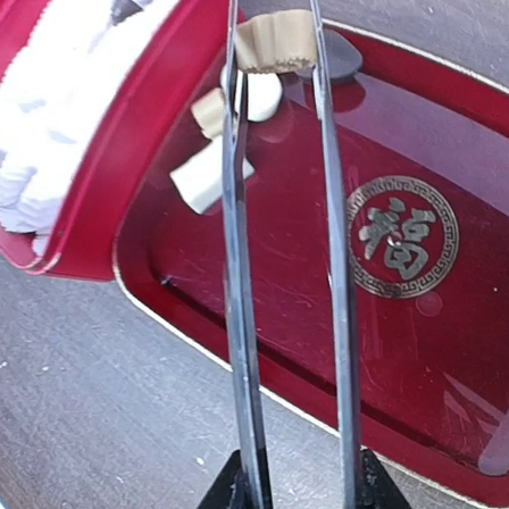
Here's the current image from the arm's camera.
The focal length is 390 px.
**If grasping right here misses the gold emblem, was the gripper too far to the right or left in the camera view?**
left

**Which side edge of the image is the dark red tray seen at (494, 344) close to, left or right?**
right

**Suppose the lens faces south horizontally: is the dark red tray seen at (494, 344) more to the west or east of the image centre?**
west

